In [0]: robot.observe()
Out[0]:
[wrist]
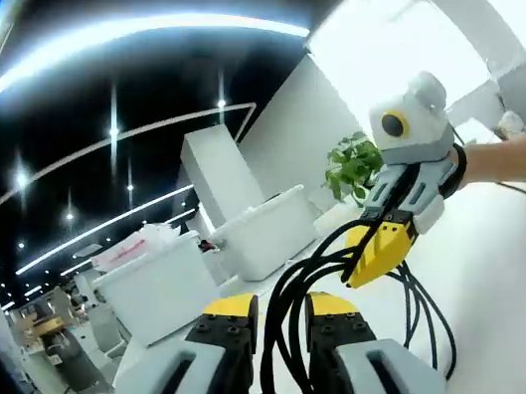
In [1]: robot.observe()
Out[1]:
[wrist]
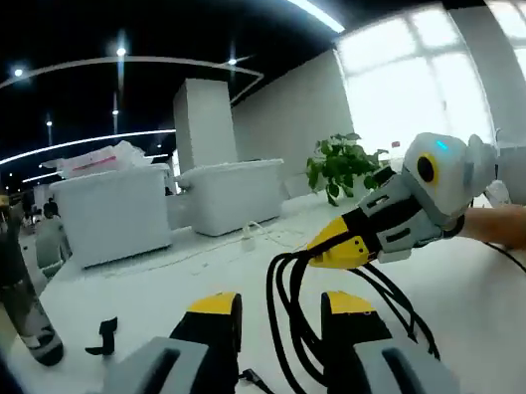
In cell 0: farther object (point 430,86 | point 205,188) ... point 205,188
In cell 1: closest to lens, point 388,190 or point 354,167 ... point 388,190
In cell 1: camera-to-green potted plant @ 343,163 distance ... 2.8 ft
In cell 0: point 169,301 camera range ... 1.9 ft
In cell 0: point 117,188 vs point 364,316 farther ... point 117,188
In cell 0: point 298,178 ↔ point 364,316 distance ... 11.2 ft
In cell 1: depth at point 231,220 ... 2.5 ft
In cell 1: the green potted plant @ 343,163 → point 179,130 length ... 9.8 ft
